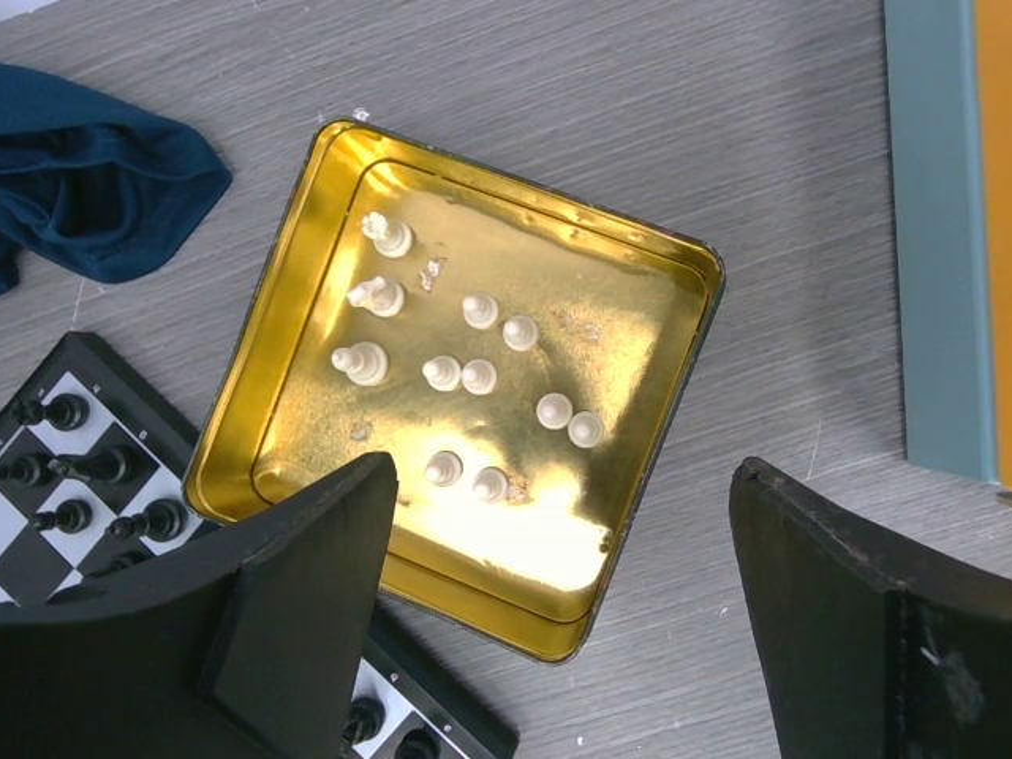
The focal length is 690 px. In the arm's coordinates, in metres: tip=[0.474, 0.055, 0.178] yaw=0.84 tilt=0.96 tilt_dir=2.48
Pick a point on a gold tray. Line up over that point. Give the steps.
Gold tray: at (506, 562)
Where the gripper would land: (596, 458)
Error right in the image ≈ -0.042 m
Error up in the image ≈ -0.048 m
Image right, in the arm's axes = (cos(yaw), sin(yaw)) = (cos(0.84), sin(0.84)) = (0.667, 0.745)
Image up, in the arm's axes = (-sin(yaw), cos(yaw)) = (-0.745, 0.667)
Move = error right × image right + error up × image up = -0.042 × (0.667, 0.745) + (-0.048) × (-0.745, 0.667) = (0.008, -0.063) m
New position = tip + move = (0.474, 0.055) + (0.008, -0.063) = (0.482, -0.008) m
Length of the move = √(0.008² + (-0.063)²) = 0.064 m
Already lined up (within 0.02 m)? 0.064 ≥ 0.02, so no
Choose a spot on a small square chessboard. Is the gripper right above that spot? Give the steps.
Small square chessboard: at (92, 446)
Where the gripper would land: (596, 458)
Error right in the image ≈ -0.232 m
Error up in the image ≈ 0.004 m
Image right, in the arm's axes = (cos(yaw), sin(yaw)) = (cos(0.84), sin(0.84)) = (0.667, 0.745)
Image up, in the arm's axes = (-sin(yaw), cos(yaw)) = (-0.745, 0.667)
Move = error right × image right + error up × image up = -0.232 × (0.667, 0.745) + 0.004 × (-0.745, 0.667) = (-0.158, -0.170) m
New position = tip + move = (0.474, 0.055) + (-0.158, -0.170) = (0.316, -0.115) m
Length of the move = √((-0.158)² + (-0.170)²) = 0.232 m
Lined up (within 0.02 m)? 0.232 ≥ 0.02, so no
